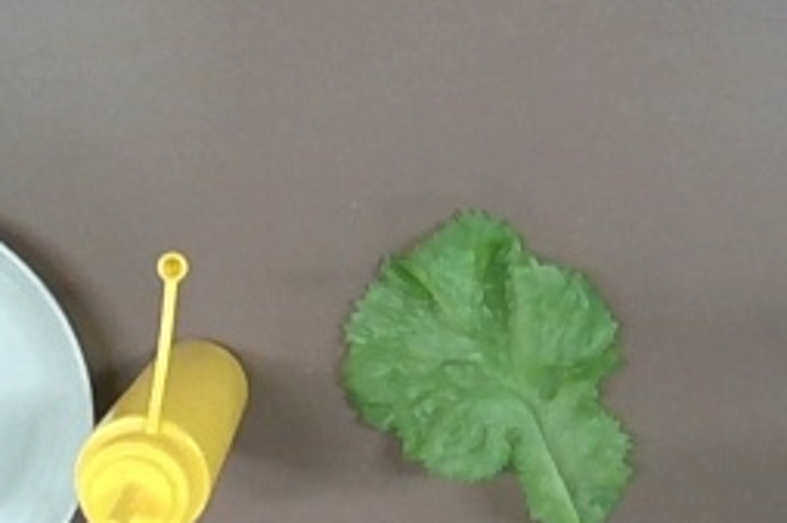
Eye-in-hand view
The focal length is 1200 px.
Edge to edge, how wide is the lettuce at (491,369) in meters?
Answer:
0.148 metres
